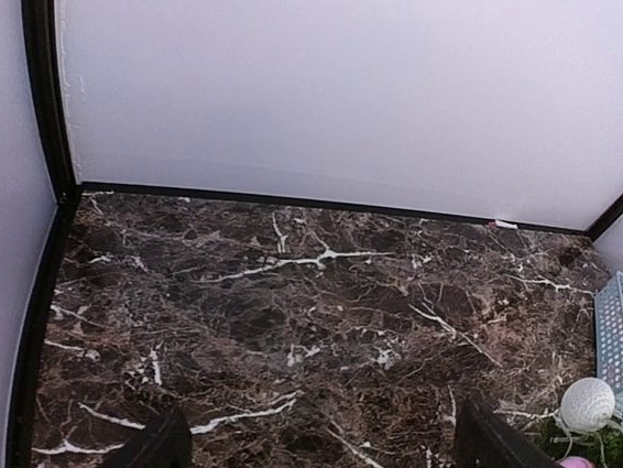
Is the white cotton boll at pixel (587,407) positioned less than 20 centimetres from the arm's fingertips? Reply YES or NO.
NO

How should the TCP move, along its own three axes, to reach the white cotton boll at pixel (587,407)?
21.6 centimetres to the right; 13.6 centimetres down; 8.8 centimetres forward

